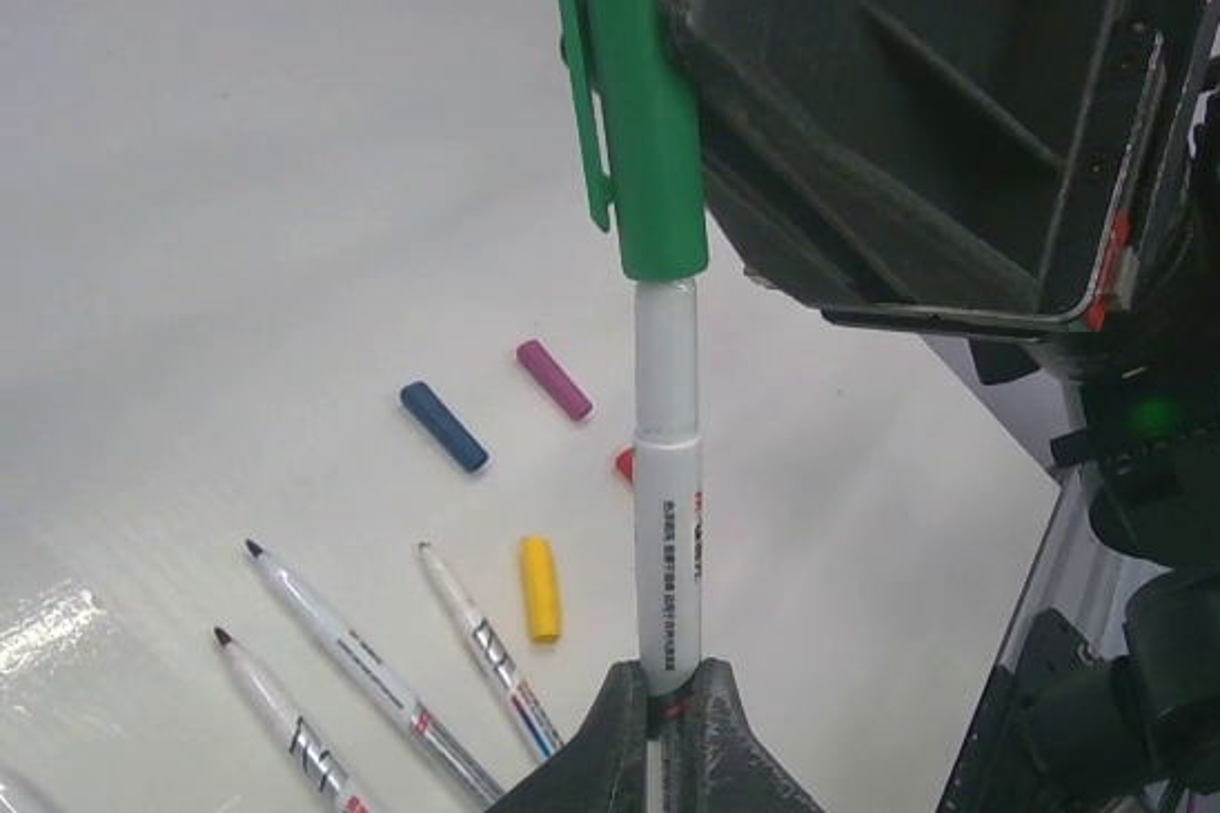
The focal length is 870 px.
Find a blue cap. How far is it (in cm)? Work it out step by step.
Location: (424, 404)
Edge pixels: (406, 386), (482, 467)
Size in the image = sqrt((482 - 406)**2 + (467 - 386)**2) = 111 px
Real size ~ 4.4 cm
Distance from the camera = focal length * real size / size in the image = 870 * 4.4 / 111 = 34.5 cm
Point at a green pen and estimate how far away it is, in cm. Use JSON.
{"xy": [651, 148], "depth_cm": 9.9}
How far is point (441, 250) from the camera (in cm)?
40.3
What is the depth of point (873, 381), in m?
0.570
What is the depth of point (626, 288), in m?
0.469
